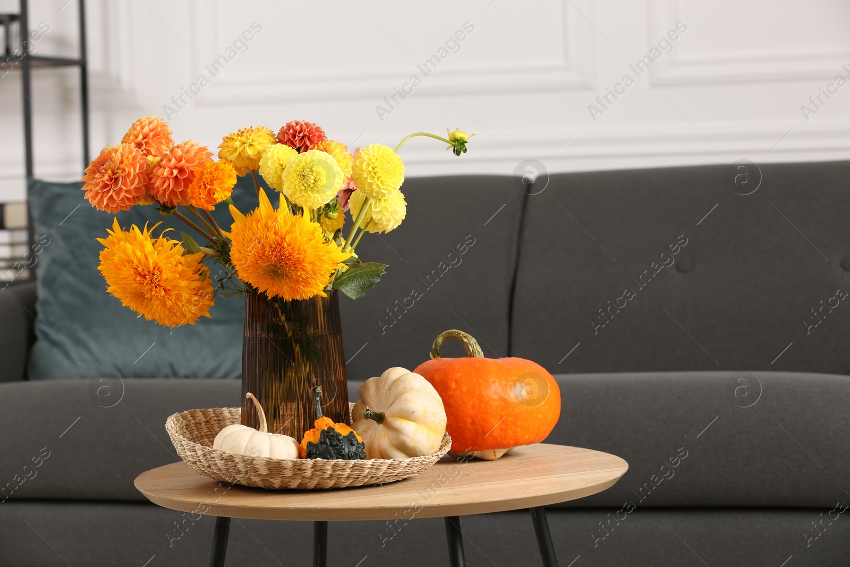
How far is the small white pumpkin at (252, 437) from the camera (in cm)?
303.6
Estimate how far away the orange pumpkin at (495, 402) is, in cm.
322.2
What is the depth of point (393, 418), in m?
3.108
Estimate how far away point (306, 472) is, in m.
3.024
